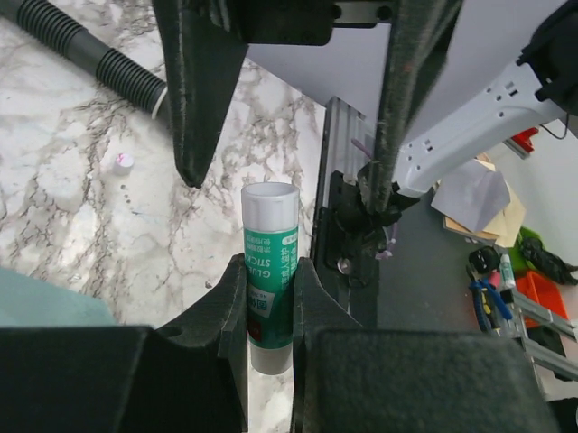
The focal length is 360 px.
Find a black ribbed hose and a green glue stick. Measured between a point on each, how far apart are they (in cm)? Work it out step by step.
Black ribbed hose: pixel (39, 17), depth ≈ 41.9 cm
Green glue stick: pixel (269, 203), depth ≈ 11.3 cm
Offset in the image plane ≈ 37.9 cm
Depth offset = 41.9 - 11.3 = 30.6 cm
Distance = sqrt(offset in the image plane^2 + depth offset^2) = sqrt(37.9^2 + 30.6^2) = 48.7 cm
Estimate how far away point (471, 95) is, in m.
0.721
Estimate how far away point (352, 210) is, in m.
0.567
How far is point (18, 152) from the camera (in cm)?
37.6
